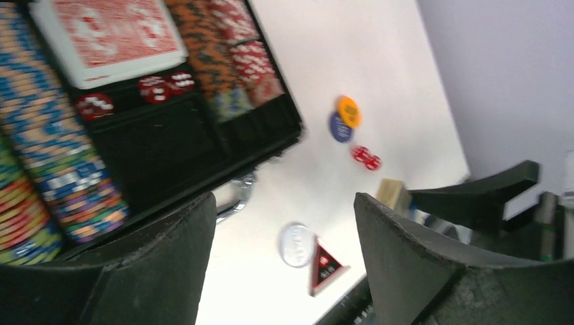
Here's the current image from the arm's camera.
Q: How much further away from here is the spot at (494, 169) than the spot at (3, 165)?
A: 50.6cm
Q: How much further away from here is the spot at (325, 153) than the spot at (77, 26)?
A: 18.2cm
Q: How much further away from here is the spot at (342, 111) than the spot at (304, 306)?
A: 8.1cm
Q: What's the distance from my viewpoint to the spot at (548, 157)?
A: 60.4cm
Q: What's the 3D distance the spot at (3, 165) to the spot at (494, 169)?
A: 83.8cm
